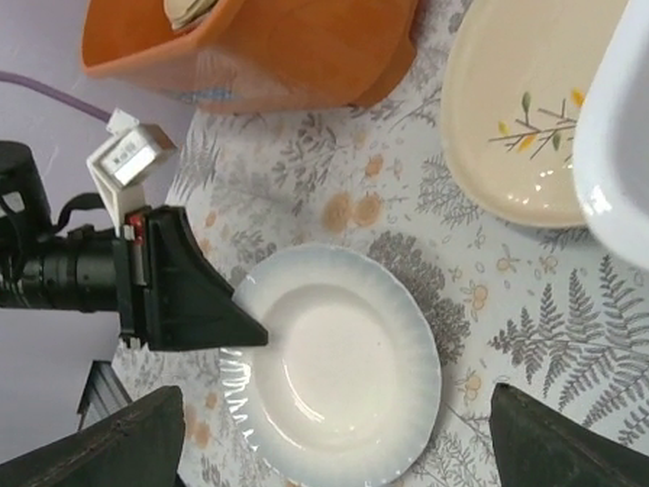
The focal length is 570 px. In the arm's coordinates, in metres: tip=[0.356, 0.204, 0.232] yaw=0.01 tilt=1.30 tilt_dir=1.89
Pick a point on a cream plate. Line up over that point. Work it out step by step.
Cream plate: at (333, 402)
Where the gripper would land: (646, 446)
Offset right in the image ≈ -0.209 m
Offset up in the image ≈ 0.043 m
Image right, in the arm's axes = (cos(yaw), sin(yaw)) = (cos(0.01), sin(0.01)) = (1.000, 0.010)
Image up, in the arm's axes = (-sin(yaw), cos(yaw)) = (-0.010, 1.000)
Move = offset right * image right + offset up * image up = -0.209 * (1.000, 0.010) + 0.043 * (-0.010, 1.000) = (-0.209, 0.041) m
New position = tip + move = (0.356, 0.204) + (-0.209, 0.041) = (0.147, 0.245) m
Length of the move = sqrt((-0.209)^2 + 0.041^2) = 0.213 m
Lined up before the move (within 0.02 m)? 0.213 >= 0.02, so no
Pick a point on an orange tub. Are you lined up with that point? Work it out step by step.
Orange tub: at (291, 39)
Where the gripper would land: (646, 446)
Offset right in the image ≈ -0.155 m
Offset up in the image ≈ 0.285 m
Image right, in the arm's axes = (cos(yaw), sin(yaw)) = (cos(0.01), sin(0.01)) = (1.000, 0.010)
Image up, in the arm's axes = (-sin(yaw), cos(yaw)) = (-0.010, 1.000)
Move = offset right * image right + offset up * image up = -0.155 * (1.000, 0.010) + 0.285 * (-0.010, 1.000) = (-0.158, 0.283) m
New position = tip + move = (0.356, 0.204) + (-0.158, 0.283) = (0.198, 0.487) m
Length of the move = sqrt((-0.158)^2 + 0.283^2) = 0.324 m
Lined up (within 0.02 m)? 0.324 >= 0.02, so no
